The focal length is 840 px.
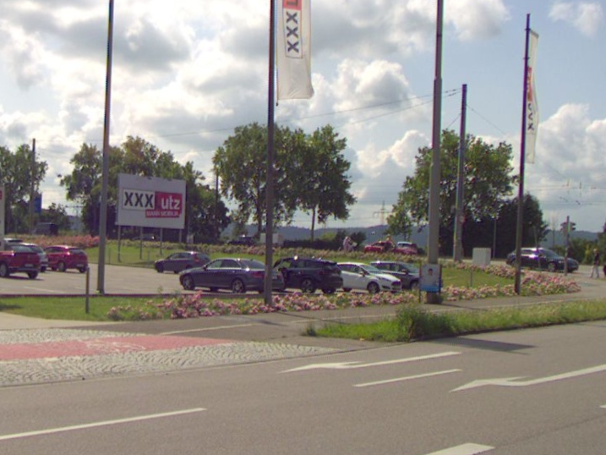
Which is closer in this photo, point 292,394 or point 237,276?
point 292,394

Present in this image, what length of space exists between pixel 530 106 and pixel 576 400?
2684 centimetres

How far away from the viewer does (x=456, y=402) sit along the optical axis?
997 centimetres

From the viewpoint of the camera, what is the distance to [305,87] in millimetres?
23740

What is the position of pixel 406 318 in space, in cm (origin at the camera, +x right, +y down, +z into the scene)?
(212, 189, 1892)

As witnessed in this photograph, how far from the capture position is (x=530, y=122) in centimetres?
3621

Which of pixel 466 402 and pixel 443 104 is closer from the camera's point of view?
pixel 466 402

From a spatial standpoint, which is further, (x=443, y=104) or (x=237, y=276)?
(x=237, y=276)

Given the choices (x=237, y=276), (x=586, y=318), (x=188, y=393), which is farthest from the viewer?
(x=237, y=276)

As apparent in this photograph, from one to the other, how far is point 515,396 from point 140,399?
4440 millimetres

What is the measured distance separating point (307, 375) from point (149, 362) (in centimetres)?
249

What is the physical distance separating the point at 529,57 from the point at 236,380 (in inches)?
1089

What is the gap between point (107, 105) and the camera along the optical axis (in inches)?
1066

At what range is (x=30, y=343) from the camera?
45.2 ft

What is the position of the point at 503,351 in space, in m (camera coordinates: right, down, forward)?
(3.51, 2.19, 16.51)

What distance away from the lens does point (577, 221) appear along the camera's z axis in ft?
182

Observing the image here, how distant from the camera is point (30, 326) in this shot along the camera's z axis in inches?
649

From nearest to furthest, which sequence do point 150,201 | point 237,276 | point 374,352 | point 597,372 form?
point 597,372, point 374,352, point 237,276, point 150,201

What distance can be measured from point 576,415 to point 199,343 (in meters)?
7.58

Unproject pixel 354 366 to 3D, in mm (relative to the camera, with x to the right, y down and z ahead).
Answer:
(743, 2082, 13545)

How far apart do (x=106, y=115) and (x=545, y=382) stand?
18.6m

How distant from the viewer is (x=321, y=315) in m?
21.8

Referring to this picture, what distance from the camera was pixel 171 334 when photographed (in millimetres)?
16634
